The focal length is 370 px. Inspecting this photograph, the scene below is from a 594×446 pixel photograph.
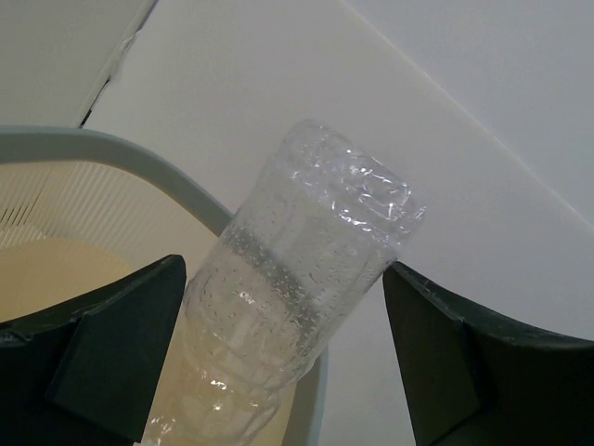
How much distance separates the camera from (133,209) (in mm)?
353

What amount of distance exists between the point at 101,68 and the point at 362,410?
0.65 meters

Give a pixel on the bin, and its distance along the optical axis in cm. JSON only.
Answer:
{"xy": [103, 148], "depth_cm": 29.3}

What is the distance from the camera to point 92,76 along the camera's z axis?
1.674 ft

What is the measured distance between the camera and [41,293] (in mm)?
344

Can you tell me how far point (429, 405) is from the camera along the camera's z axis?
98 mm

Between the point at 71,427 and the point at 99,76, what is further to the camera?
the point at 99,76

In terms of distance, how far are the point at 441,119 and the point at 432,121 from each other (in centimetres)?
1.0

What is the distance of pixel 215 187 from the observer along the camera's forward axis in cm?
54.3

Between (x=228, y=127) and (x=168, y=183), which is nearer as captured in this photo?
(x=168, y=183)

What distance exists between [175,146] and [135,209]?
0.22 meters

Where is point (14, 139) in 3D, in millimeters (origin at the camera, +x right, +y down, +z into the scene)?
(-170, -52, 216)

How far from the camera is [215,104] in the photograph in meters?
0.52

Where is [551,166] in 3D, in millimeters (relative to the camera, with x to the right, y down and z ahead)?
(315, -74, 446)

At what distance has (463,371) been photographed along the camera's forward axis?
0.256 ft

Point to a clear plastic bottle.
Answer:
[297,269]

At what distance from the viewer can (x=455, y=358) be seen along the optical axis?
3.23 inches

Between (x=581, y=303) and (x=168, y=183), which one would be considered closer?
(x=168, y=183)

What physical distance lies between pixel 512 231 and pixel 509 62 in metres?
0.21
